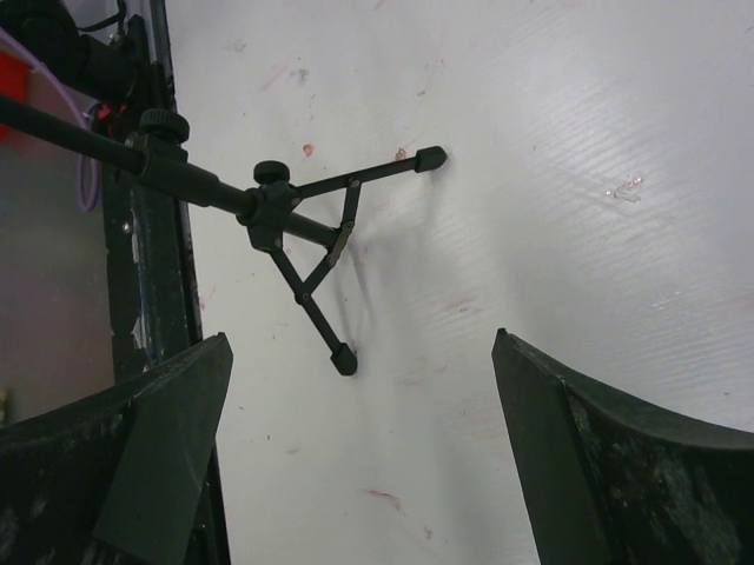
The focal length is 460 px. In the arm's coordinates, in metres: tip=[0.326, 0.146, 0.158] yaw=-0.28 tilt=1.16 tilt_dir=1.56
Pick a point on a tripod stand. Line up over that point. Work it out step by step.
Tripod stand: pixel (153, 155)
Spot straight below the gripper: (501, 362)
Offset right in the picture ≈ -0.098 m
Offset up in the picture ≈ 0.088 m
Picture right, in the arm's axes = (cos(yaw), sin(yaw)) = (cos(-0.28), sin(-0.28)) = (0.961, -0.276)
Picture up, in the arm's axes = (-sin(yaw), cos(yaw)) = (0.276, 0.961)
Move = offset right × picture right + offset up × picture up = -0.098 × (0.961, -0.276) + 0.088 × (0.276, 0.961) = (-0.070, 0.112) m
Target = tip + move = (0.326, 0.146) + (-0.070, 0.112) = (0.256, 0.258) m
Distance to move = √((-0.070)² + 0.112²) = 0.132 m
Lined up before the move (within 0.02 m)? 0.132 ≥ 0.02, so no
